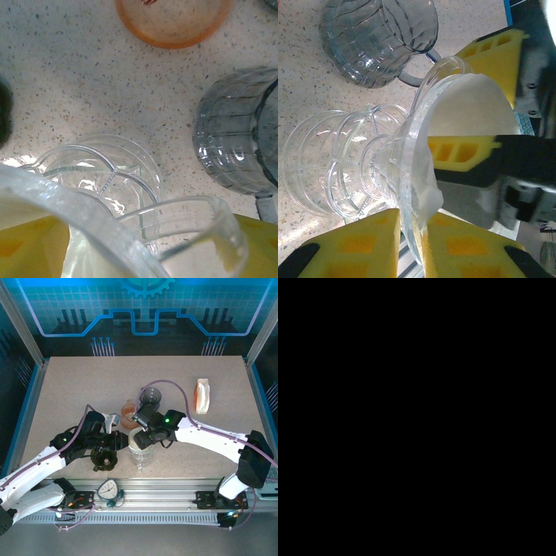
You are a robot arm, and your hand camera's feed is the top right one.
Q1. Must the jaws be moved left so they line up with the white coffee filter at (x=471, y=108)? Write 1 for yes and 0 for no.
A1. 0

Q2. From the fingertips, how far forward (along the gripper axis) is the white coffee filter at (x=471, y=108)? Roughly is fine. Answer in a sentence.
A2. Counting only the direction the gripper points, the white coffee filter at (x=471, y=108) is ahead of the jaw tips by 6 cm.

